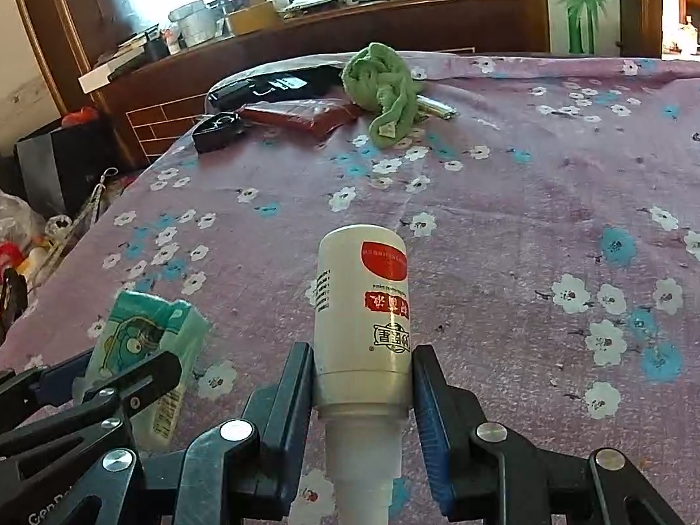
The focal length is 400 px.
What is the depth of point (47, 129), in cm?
98.8
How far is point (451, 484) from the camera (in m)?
0.067
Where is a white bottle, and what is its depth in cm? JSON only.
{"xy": [364, 317], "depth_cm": 10.7}
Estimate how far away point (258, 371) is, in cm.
19.8
